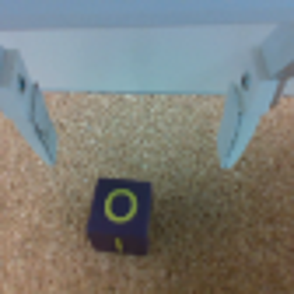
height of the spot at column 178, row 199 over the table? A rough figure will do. 0mm
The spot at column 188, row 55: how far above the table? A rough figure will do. 30mm
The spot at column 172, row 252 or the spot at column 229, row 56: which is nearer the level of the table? the spot at column 172, row 252
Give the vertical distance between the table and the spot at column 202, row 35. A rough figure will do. 49mm
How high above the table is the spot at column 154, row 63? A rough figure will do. 22mm
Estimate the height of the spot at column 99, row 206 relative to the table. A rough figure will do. 35mm
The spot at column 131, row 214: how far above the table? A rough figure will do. 34mm
